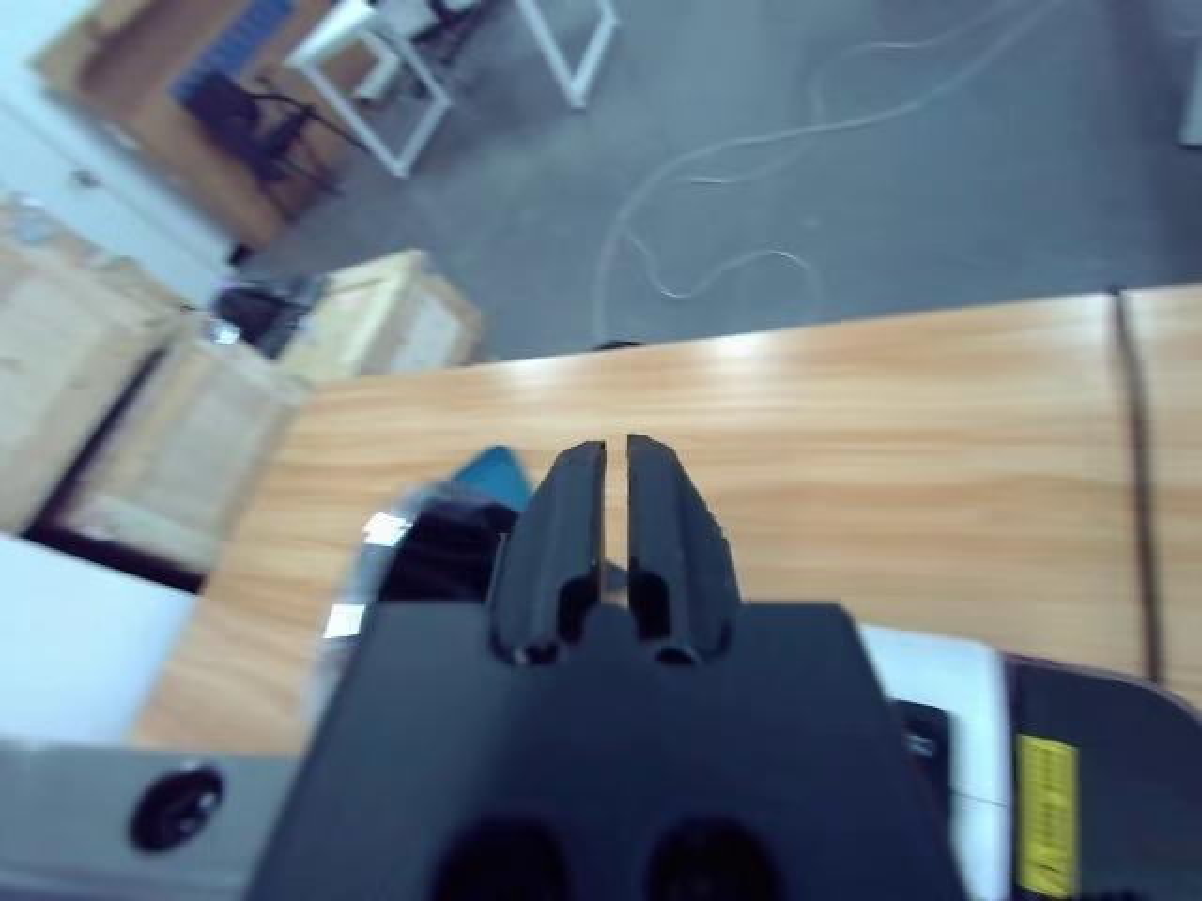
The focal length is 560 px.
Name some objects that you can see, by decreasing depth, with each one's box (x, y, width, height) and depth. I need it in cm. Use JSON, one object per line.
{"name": "black folding chair", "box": [182, 71, 184, 149], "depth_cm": 323.8}
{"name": "white cable", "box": [672, 0, 352, 186], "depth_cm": 188.2}
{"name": "wooden crate", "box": [278, 252, 203, 131], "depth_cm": 128.6}
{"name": "wooden crate", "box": [0, 238, 180, 293], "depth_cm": 101.1}
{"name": "wooden crate", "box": [56, 317, 252, 257], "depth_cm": 93.5}
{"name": "blue plastic object", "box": [453, 445, 79, 67], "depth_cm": 61.8}

